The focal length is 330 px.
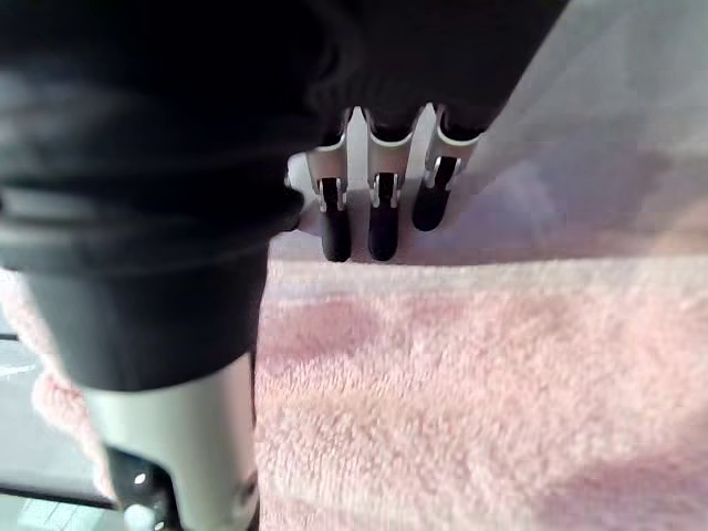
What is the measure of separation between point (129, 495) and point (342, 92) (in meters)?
0.092

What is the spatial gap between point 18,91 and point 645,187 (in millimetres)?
165

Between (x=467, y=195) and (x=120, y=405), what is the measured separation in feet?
0.403

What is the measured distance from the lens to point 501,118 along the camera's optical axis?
0.118m

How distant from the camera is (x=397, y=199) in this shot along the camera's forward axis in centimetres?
12.3

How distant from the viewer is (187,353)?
59 millimetres

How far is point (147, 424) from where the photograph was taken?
63 millimetres

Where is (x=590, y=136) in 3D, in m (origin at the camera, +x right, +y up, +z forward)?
(0.086, 0.049, 0.116)

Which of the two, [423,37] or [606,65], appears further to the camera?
[606,65]

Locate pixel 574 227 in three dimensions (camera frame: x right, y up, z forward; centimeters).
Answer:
(8.6, 1.9, 12.4)

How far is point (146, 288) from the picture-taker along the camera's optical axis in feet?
0.172

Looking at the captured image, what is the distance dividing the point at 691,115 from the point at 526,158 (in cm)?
5.2

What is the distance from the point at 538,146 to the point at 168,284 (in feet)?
0.415

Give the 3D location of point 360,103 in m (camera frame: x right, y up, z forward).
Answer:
(0.003, 0.037, 0.070)

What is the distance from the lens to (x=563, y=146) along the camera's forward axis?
118 millimetres

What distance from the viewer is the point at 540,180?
12.2cm

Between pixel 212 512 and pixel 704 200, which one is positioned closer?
pixel 212 512

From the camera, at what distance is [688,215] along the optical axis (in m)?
0.117

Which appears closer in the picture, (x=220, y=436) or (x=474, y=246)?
(x=220, y=436)

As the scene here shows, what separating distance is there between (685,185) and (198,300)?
0.159 metres

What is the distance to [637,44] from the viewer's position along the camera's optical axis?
0.104 metres
